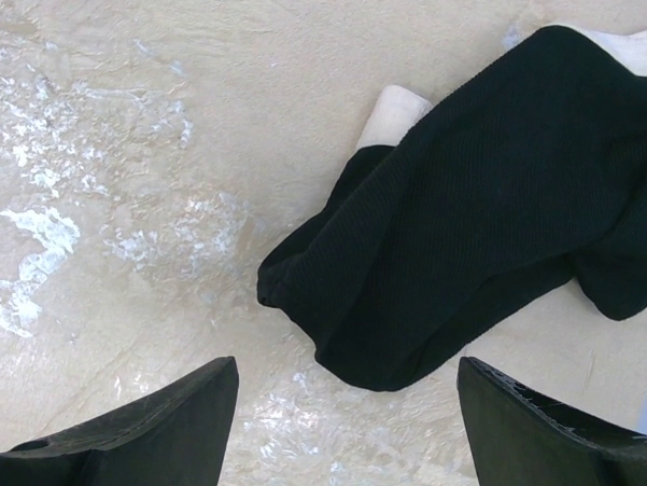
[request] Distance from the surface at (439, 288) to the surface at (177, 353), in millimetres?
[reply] Estimated: 132 mm.
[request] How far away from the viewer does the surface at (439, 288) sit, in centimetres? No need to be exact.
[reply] 21 cm or so.
